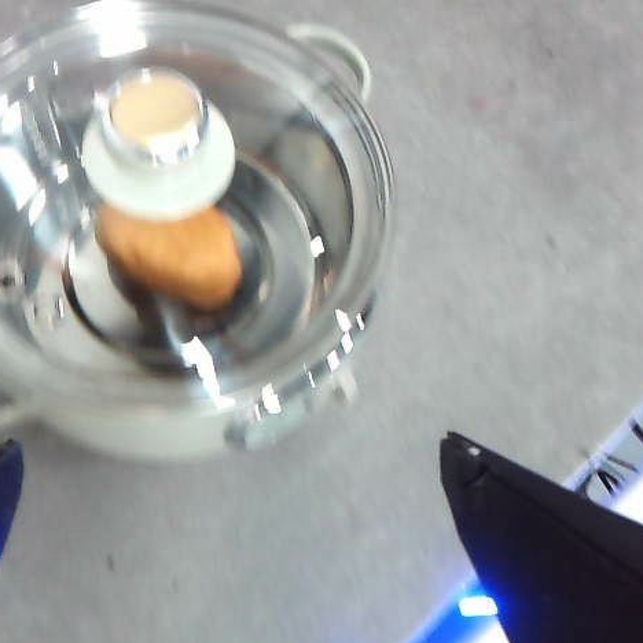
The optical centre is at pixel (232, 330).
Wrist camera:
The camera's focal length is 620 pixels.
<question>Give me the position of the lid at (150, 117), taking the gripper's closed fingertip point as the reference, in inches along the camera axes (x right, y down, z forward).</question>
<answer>-1.4, -4.6, 5.3</answer>
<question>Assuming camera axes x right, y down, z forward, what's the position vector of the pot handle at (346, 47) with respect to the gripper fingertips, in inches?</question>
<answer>2.7, -7.8, 9.8</answer>
